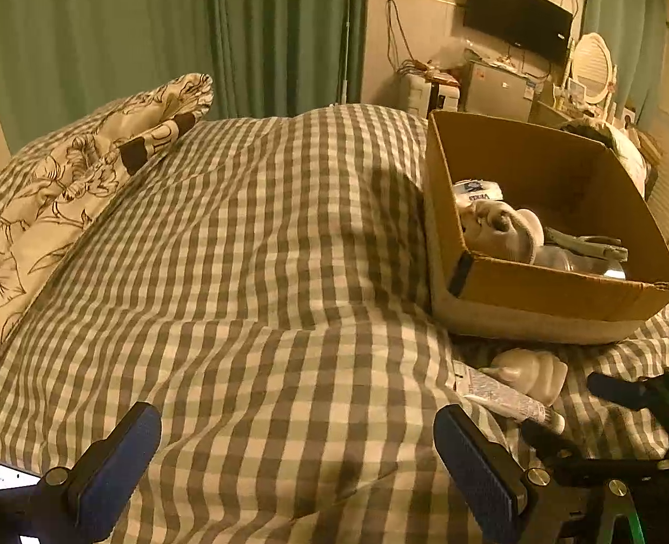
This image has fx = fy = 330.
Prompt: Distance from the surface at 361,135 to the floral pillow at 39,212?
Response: Straight line: 373 millimetres.

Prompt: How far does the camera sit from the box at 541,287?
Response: Looks like 181 millimetres.

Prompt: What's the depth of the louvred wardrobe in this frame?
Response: I can't find the louvred wardrobe in this picture.

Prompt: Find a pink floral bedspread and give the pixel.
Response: I can't see the pink floral bedspread here.

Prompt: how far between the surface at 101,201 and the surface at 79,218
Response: That's roughly 38 millimetres.

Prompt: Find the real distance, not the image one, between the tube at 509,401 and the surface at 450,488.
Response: ~96 millimetres

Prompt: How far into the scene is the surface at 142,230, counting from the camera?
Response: Somewhere near 325 millimetres.

